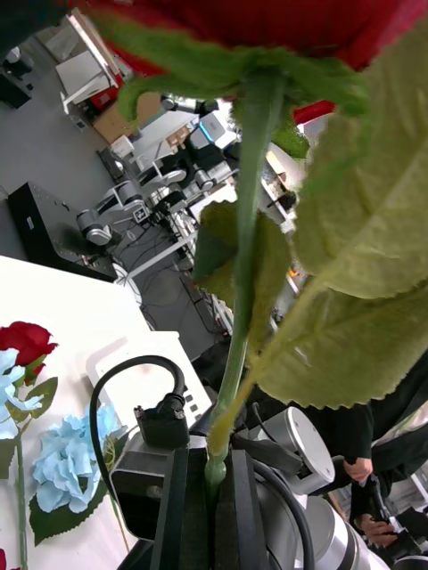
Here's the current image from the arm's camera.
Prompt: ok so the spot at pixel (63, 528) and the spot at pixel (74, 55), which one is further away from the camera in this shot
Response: spot at pixel (74, 55)

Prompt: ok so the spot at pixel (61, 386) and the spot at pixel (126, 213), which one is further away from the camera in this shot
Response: spot at pixel (126, 213)

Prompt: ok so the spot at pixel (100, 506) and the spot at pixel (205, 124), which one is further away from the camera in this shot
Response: spot at pixel (205, 124)

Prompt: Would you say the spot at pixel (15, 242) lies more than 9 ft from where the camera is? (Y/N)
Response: N

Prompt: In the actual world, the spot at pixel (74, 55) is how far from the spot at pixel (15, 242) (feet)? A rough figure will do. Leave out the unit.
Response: 13

